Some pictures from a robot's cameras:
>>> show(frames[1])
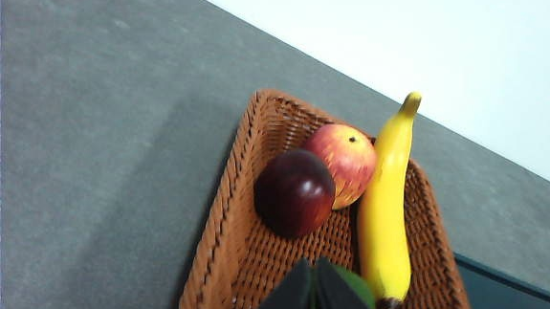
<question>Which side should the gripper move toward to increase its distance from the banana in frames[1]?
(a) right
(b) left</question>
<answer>(b)</answer>
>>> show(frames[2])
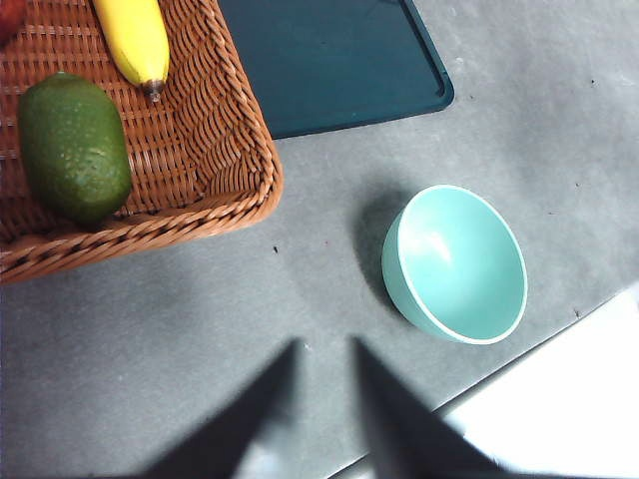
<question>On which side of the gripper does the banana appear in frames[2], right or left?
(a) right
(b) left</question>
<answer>(b)</answer>
